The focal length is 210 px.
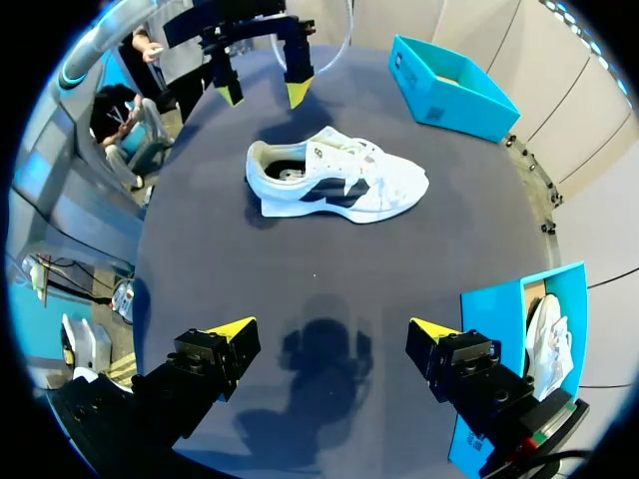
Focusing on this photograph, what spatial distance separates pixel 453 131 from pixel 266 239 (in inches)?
20.86

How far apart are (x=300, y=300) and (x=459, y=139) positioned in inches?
21.06

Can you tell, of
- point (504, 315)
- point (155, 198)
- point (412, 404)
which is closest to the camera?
point (412, 404)

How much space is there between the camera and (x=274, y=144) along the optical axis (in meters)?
0.391

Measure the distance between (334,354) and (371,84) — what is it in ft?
2.215

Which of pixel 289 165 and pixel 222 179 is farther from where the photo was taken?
pixel 222 179

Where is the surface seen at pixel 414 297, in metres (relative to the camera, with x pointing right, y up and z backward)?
(0.128, -0.082, -0.307)

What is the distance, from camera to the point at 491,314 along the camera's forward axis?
0.291 meters

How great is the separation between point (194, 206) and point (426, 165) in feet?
1.577

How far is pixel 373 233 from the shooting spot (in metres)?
0.337

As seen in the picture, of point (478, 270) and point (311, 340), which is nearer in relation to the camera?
point (311, 340)

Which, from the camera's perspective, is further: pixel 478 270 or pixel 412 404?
pixel 478 270

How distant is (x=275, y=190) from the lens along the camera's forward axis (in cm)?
27.2

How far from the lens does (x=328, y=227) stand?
338 mm

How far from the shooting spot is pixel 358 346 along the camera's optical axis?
0.284 metres

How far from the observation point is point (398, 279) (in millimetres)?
315

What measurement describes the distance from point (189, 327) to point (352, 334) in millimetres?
276

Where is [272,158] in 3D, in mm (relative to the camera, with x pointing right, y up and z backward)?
(-91, 131, -286)

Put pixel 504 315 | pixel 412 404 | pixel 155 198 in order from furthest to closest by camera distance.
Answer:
1. pixel 155 198
2. pixel 504 315
3. pixel 412 404

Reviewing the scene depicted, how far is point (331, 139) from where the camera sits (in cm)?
27.3

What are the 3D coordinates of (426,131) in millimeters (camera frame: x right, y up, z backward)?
(228, 279, -421)

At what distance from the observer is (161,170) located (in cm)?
37.4

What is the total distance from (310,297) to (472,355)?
0.255m
